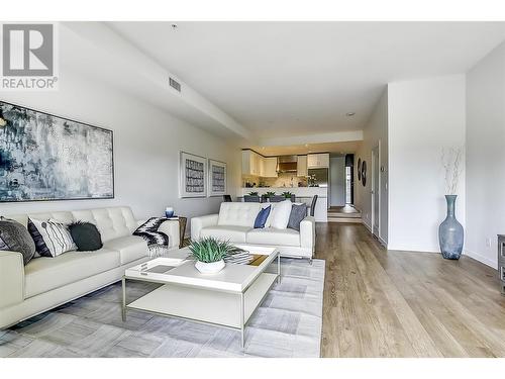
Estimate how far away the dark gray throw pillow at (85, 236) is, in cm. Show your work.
Edge pixels: (70, 235), (101, 235)
Real size ≈ 29.6 cm
Size in pixels = 101 - 70 = 31 px
Focal length ≈ 250 px
Depth = focal length × real size / size in pixels = 250 × 29.6 / 31 = 238.7 cm
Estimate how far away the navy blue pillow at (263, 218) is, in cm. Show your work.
Edge pixels: (269, 204), (259, 228)
Real size ≈ 38.9 cm
Size in pixels = √((269 - 259)² + (228 - 204)²) = 26 px
Depth = focal length × real size / size in pixels = 250 × 38.9 / 26 = 374.0 cm
